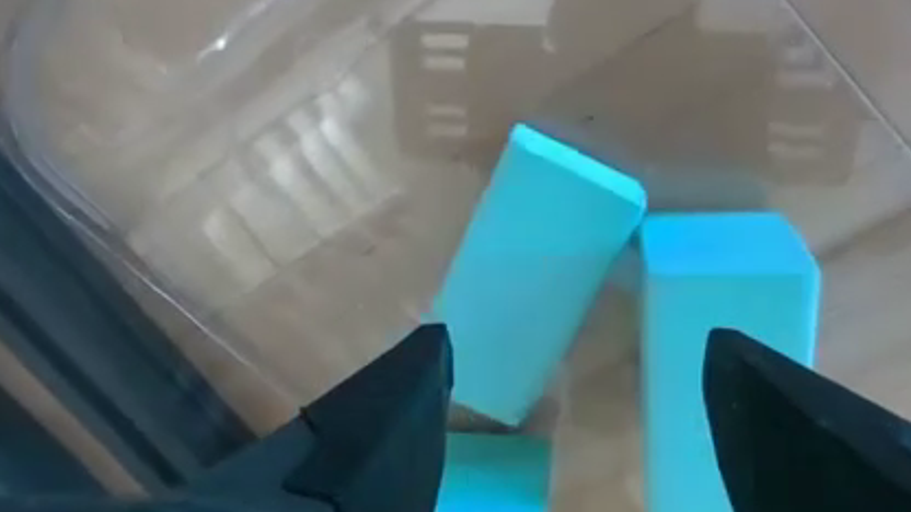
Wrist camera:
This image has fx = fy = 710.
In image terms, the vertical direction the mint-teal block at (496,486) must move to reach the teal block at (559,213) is up.
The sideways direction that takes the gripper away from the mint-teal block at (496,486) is right.
